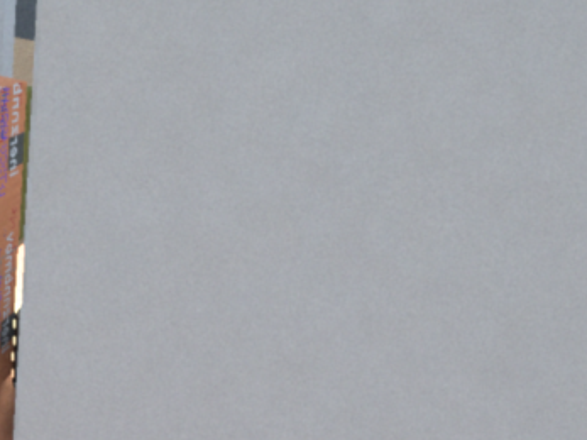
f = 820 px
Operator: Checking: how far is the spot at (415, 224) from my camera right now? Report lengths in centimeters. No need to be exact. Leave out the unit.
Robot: 28
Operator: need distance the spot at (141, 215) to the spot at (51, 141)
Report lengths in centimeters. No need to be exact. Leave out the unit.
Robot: 4
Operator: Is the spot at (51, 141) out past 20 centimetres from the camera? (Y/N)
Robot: Y
